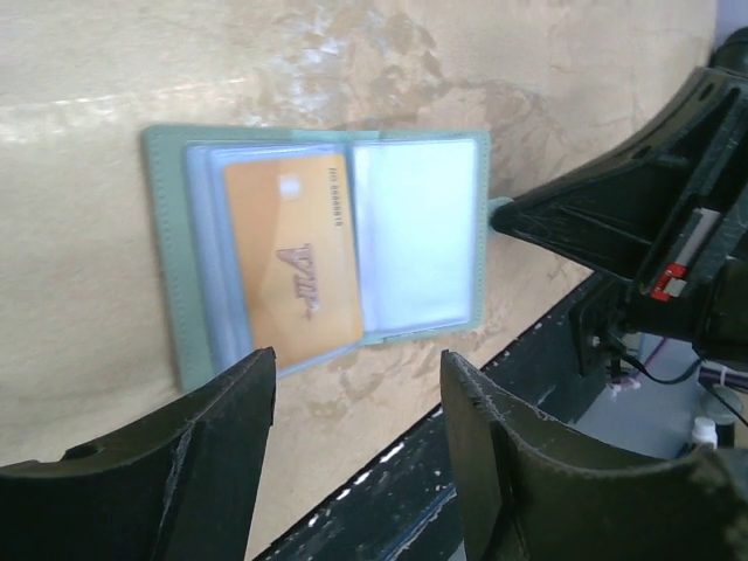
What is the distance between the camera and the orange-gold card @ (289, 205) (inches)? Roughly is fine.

7 inches

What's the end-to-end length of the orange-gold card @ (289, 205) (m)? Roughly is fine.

0.08 metres

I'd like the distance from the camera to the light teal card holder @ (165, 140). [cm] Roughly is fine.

16 centimetres

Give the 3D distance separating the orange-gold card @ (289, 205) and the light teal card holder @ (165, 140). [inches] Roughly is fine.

2 inches

